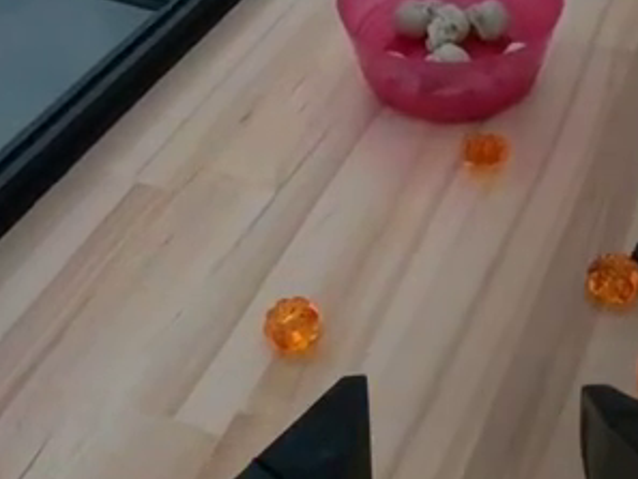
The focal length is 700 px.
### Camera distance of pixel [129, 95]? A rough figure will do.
Somewhere near 418 mm.

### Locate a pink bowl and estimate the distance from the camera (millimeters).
[404, 76], 354 mm

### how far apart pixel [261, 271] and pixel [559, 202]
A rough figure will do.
Straight line: 144 mm.

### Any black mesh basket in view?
no

